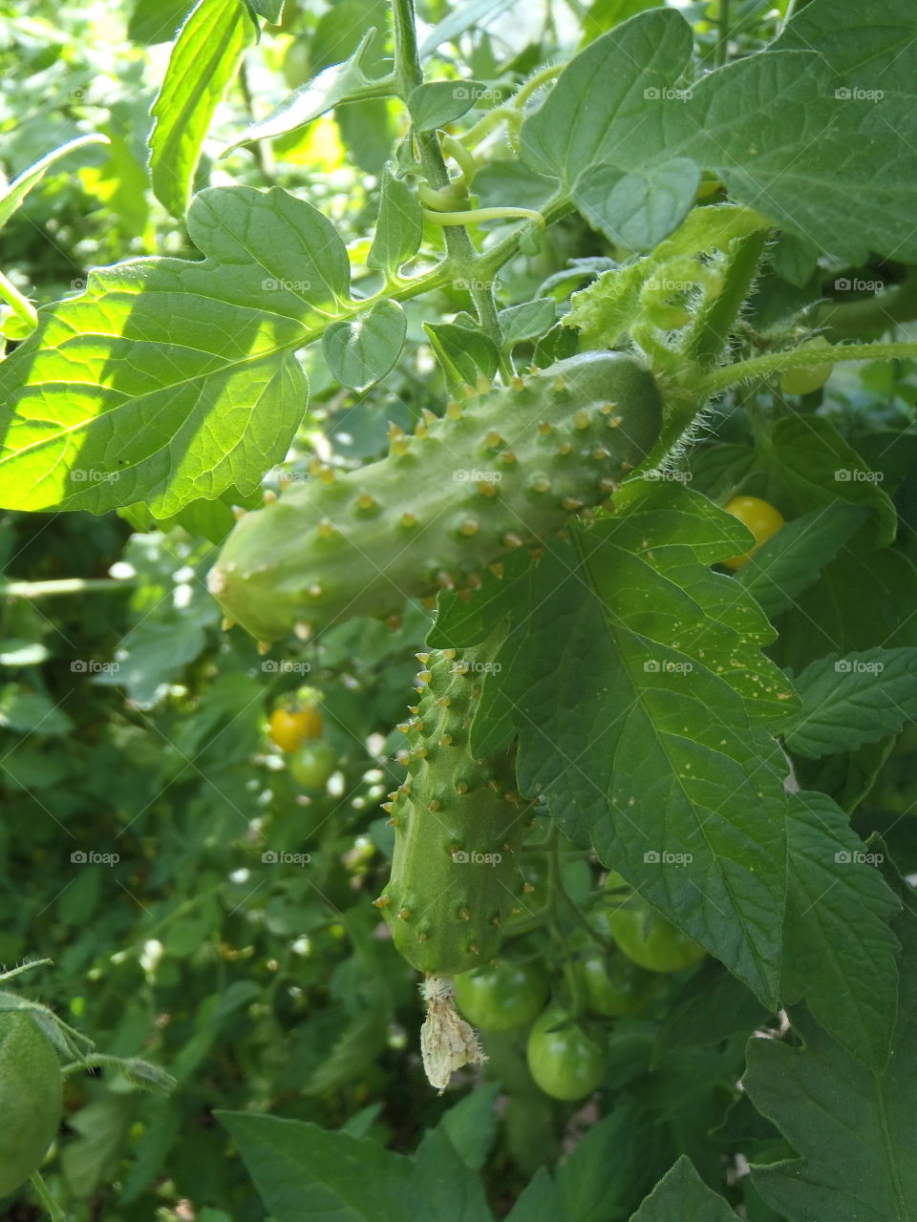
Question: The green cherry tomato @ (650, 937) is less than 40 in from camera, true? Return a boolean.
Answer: true

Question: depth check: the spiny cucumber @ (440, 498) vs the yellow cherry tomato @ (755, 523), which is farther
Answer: the yellow cherry tomato

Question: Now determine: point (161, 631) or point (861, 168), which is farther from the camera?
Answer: point (161, 631)

